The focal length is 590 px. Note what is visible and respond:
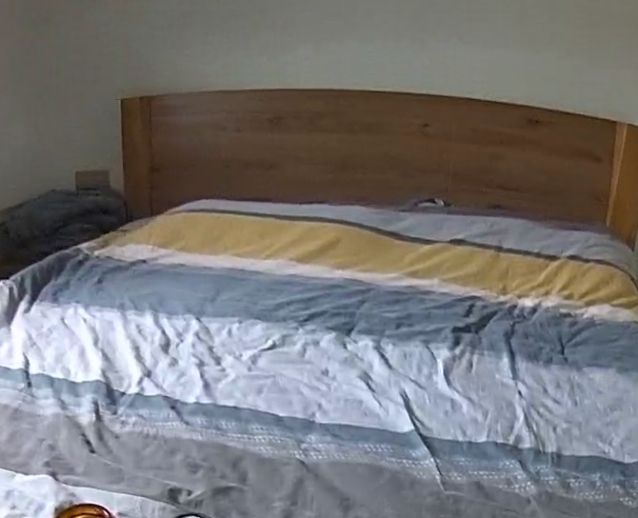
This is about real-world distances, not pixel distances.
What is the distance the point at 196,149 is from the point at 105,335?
1.127 metres

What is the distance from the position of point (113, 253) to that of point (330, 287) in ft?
2.270

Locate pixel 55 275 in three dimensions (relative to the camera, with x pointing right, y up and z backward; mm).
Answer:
(-715, -15, -1501)

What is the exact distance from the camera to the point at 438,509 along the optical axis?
0.626 meters

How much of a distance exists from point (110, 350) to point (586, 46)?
1.728 m

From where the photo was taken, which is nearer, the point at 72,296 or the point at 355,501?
the point at 355,501

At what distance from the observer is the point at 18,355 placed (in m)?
1.013

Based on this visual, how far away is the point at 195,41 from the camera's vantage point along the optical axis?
205.4 cm

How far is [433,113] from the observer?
6.221 feet

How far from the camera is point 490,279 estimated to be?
4.959 feet

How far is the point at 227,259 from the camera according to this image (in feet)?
5.245

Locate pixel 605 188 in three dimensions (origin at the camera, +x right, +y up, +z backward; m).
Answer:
(0.941, 0.283, -1.804)

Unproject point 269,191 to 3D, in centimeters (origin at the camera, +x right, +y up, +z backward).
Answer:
(-17.4, 24.1, -207.1)

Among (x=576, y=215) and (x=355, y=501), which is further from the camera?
(x=576, y=215)

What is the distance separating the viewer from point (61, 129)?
7.355 ft

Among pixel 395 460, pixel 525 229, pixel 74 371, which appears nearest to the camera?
pixel 395 460

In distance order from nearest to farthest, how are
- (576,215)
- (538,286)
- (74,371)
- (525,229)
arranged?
(74,371) → (538,286) → (525,229) → (576,215)

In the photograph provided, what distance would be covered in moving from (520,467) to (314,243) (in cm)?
101.3

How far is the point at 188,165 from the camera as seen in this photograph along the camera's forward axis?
2.122 meters

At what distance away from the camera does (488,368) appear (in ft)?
3.348

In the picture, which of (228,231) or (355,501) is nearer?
(355,501)

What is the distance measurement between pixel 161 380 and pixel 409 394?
1.355 feet

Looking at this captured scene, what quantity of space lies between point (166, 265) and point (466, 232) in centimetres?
84.8
